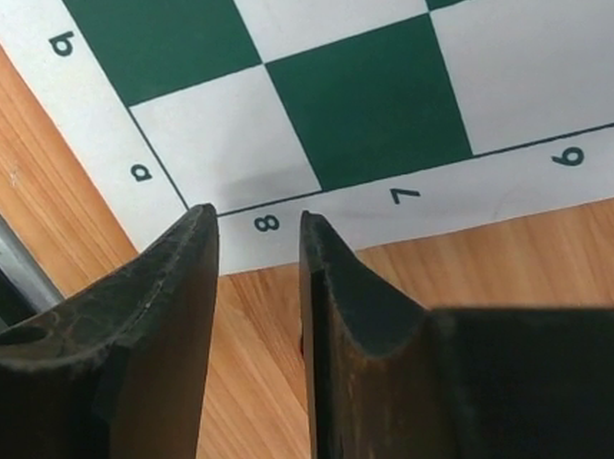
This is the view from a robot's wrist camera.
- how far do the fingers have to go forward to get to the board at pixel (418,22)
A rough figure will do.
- About 2 centimeters.
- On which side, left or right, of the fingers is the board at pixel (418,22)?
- Right.
